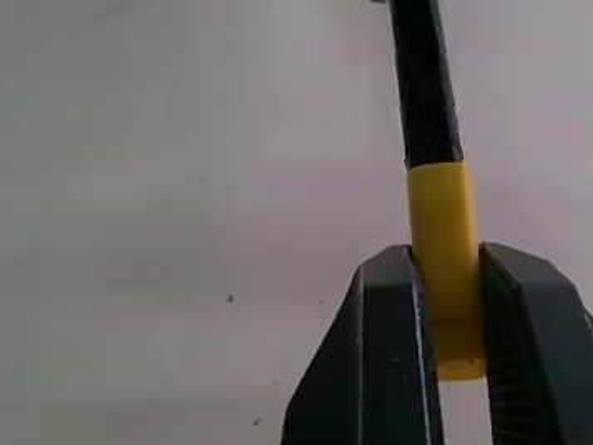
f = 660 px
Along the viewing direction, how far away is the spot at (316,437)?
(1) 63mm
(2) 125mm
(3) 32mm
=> (1)
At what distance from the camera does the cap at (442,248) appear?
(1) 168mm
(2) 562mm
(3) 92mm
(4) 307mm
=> (3)
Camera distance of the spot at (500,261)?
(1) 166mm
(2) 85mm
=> (2)
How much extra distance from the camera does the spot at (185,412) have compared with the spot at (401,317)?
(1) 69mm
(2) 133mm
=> (1)
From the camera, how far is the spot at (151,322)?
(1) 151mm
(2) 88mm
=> (1)
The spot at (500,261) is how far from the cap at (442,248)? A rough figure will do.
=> 10mm.
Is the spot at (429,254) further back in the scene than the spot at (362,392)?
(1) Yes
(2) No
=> (1)
